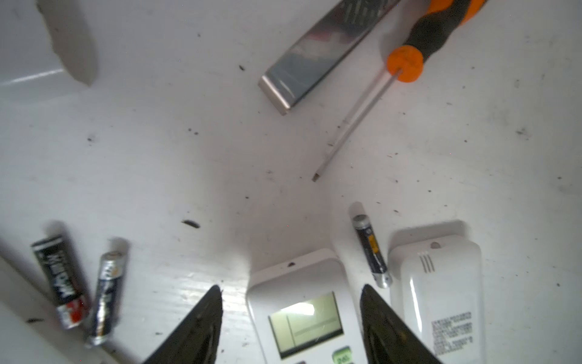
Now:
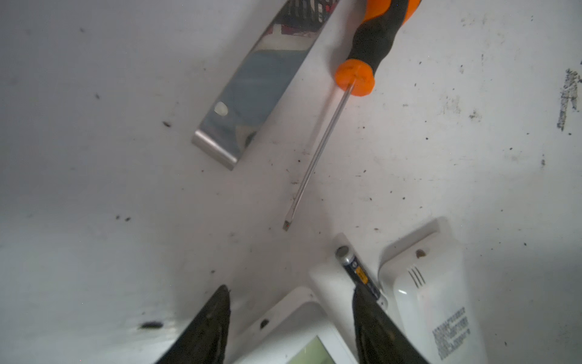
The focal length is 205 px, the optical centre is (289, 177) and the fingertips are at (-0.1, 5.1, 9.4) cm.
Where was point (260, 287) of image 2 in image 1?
[282, 225]
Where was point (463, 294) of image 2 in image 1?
[473, 300]
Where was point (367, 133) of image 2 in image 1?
[406, 120]
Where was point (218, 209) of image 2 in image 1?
[263, 147]
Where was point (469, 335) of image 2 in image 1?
[470, 344]
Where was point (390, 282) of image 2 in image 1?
[399, 262]
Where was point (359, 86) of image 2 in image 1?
[407, 70]
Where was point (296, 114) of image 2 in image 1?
[345, 86]
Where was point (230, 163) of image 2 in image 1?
[283, 109]
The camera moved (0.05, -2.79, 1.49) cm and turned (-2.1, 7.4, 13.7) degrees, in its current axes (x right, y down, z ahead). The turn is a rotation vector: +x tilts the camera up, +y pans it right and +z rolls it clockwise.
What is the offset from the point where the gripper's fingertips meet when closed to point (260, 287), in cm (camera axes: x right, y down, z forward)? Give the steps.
In image 1: (282, 225)
Lens distortion: small
Corrected for the turn = (282, 225) rotated by (2.1, -7.4, -13.7) degrees = (266, 221)
Shift in y = 221 − 287 = -66 px
Pixels from centre = 221 − 177 = 44 px
Depth = (focal length × move down − pixels from centre × move ahead) ÷ shift = (205 × (-2.79) − 44 × 1.49) ÷ (-66) = (-571.95 − 65.56) ÷ (-66) = -637.51 ÷ (-66) = 9.7 cm
Right of the camera ≈ -1.4 cm
Down from the camera ≈ 4.9 cm
Offset = (right, down, depth) − fingertips = (-1.4, 4.9, 9.7) − (-0.1, 5.1, 9.4) = (-1.3, -0.2, 0.3) cm
Between the fingers? yes
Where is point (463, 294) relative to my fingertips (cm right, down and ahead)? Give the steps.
In image 1: (473, 300)
Lens distortion: small
Corrected for the turn = (473, 300) rotated by (2.1, -7.4, -13.7) degrees = (447, 240)
Shift in y = 240 − 294 = -54 px
Pixels from centre = 240 − 177 = 63 px
Depth = (focal length × move down − pixels from centre × move ahead) ÷ shift = (205 × (-2.79) − 63 × 1.49) ÷ (-54) = (-571.95 − 93.87) ÷ (-54) = -665.82 ÷ (-54) = 12.3 cm
Right of the camera ≈ 10.5 cm
Down from the camera ≈ 6.6 cm
Offset = (right, down, depth) − fingertips = (10.5, 6.6, 12.3) − (-0.1, 5.1, 9.4) = (10.6, 1.5, 2.9) cm
Between the fingers? no
